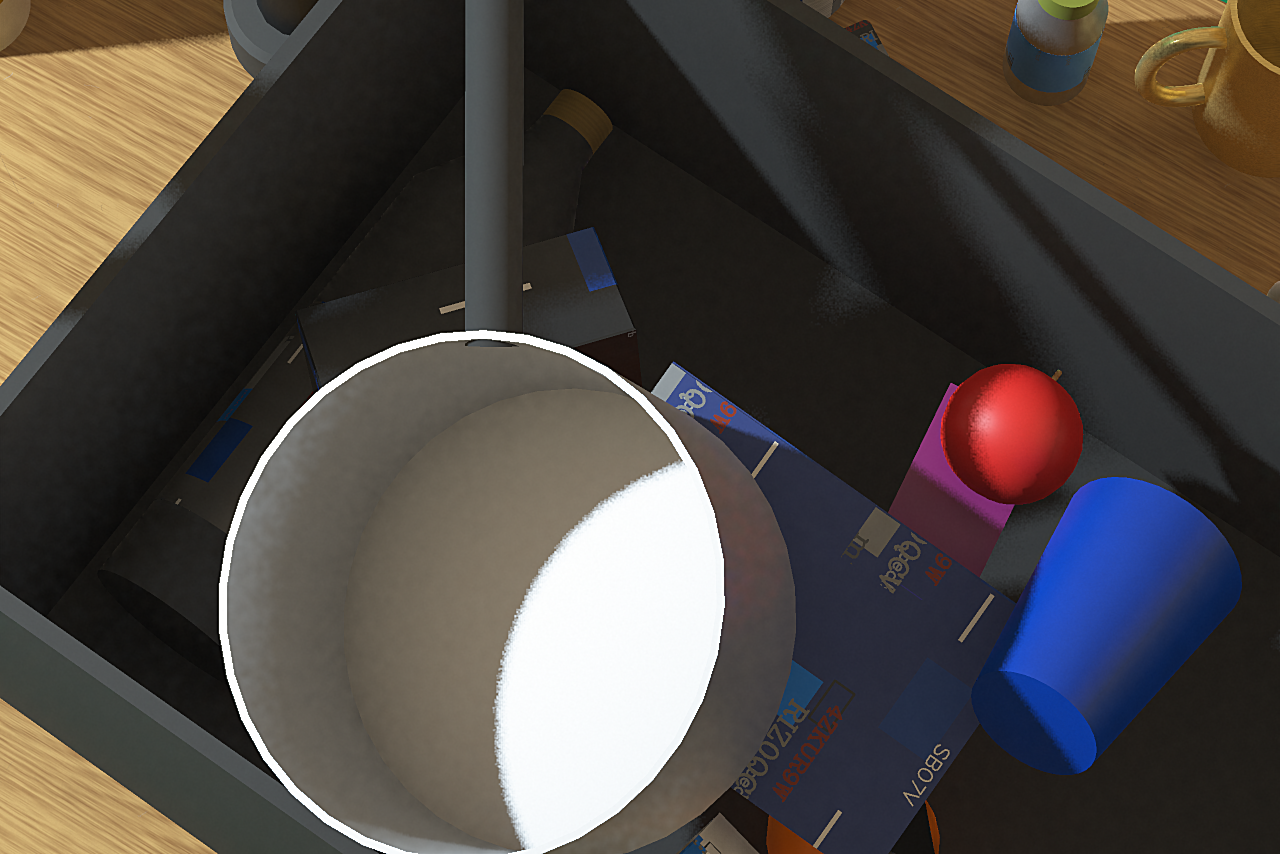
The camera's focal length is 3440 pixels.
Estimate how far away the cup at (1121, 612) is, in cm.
136.0
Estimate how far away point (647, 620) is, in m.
1.371
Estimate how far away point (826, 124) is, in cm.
149.7
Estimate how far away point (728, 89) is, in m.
1.531
